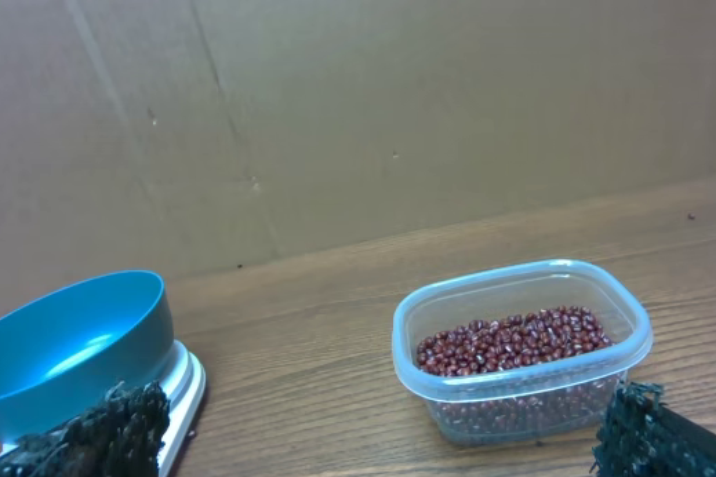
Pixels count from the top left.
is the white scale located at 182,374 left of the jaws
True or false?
True
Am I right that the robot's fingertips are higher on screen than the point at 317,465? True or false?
True
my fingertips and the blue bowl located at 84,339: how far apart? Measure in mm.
439 mm
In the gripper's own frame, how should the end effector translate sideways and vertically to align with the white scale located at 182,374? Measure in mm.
Left by 176 mm / down by 184 mm
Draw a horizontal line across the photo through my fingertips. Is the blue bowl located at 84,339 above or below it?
Above
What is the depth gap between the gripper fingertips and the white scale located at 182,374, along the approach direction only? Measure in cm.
22 cm
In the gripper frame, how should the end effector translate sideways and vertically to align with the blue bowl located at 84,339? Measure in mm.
Left by 290 mm / down by 184 mm
